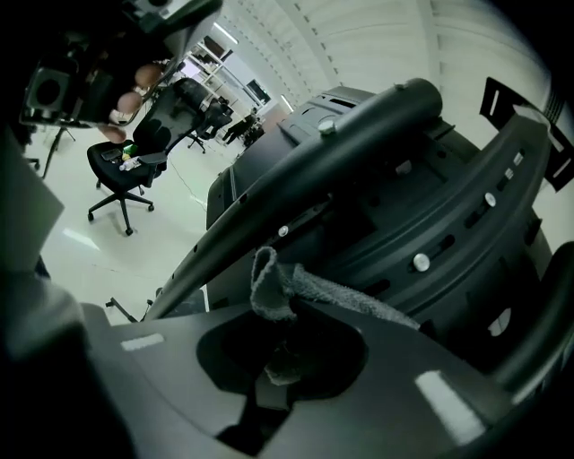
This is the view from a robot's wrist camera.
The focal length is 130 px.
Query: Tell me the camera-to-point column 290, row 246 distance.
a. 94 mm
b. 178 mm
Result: b
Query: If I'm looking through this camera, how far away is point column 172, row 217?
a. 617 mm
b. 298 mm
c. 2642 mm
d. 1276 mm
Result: d
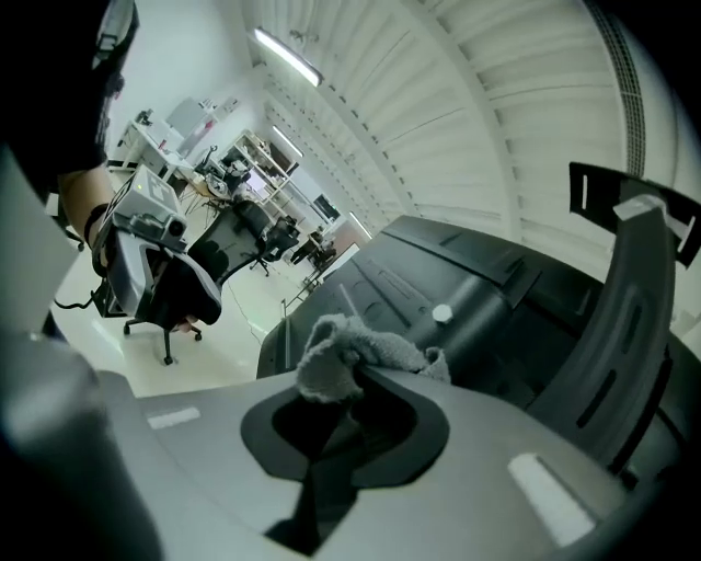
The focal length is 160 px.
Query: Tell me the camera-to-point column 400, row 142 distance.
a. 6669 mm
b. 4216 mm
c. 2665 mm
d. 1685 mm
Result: d
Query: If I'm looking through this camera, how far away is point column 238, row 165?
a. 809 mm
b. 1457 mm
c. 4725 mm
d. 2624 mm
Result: d
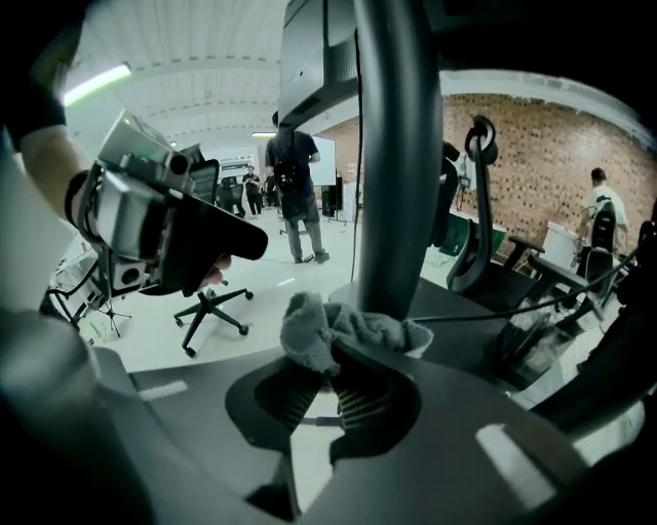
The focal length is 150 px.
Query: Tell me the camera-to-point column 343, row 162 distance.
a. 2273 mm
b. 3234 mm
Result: b
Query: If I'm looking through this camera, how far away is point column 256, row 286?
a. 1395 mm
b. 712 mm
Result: a
